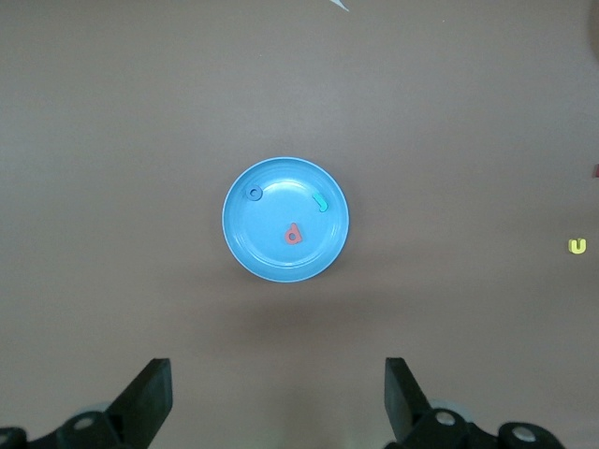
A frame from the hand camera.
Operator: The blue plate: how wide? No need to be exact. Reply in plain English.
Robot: In reality, the blue plate is 0.20 m wide.
